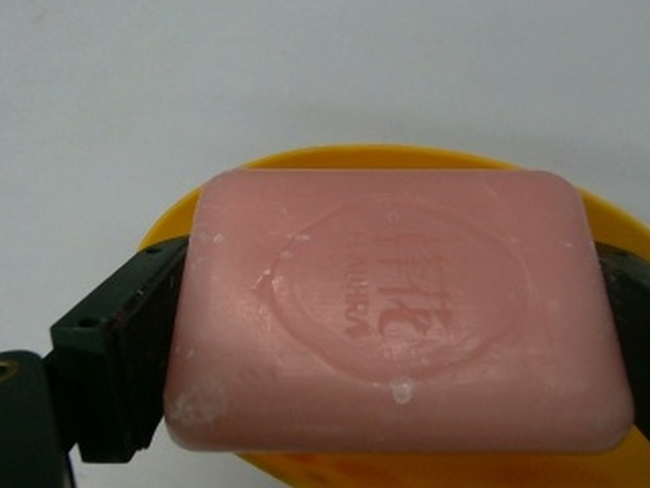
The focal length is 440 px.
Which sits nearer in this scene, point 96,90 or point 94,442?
point 94,442

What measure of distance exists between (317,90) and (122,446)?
14.9 cm

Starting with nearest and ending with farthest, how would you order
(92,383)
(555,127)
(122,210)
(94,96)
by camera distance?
(92,383) < (555,127) < (122,210) < (94,96)

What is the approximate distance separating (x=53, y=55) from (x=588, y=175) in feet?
0.799

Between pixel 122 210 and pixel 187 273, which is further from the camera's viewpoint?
pixel 122 210

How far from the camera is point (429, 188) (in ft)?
0.278

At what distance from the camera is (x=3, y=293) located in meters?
0.181

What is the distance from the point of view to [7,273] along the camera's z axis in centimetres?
18.4

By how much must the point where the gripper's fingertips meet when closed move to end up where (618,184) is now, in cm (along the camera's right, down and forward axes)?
(8.6, -2.9, 3.3)

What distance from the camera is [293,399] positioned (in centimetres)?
6.9

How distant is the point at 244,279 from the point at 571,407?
5.7cm

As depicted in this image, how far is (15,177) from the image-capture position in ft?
0.653

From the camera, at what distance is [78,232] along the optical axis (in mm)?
183

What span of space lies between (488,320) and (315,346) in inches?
1.14

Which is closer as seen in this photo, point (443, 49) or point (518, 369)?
point (518, 369)

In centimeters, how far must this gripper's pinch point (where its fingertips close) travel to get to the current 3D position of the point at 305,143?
8.1

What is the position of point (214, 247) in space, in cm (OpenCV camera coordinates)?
(-2.0, 0.1, 8.2)

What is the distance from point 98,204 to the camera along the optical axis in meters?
0.185

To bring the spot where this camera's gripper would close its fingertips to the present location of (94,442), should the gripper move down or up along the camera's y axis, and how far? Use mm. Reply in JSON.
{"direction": "down", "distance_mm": 23}

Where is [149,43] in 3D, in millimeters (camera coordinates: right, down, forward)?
(-82, -93, 208)

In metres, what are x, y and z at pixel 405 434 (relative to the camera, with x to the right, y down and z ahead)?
(0.013, 0.030, 0.068)

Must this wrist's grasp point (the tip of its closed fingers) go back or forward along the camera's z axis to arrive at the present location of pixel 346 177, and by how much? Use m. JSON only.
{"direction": "back", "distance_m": 0.025}

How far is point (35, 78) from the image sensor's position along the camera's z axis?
0.710ft

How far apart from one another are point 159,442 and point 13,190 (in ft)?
0.428

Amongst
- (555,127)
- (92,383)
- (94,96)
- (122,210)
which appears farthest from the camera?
(94,96)

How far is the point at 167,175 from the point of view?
0.183 meters
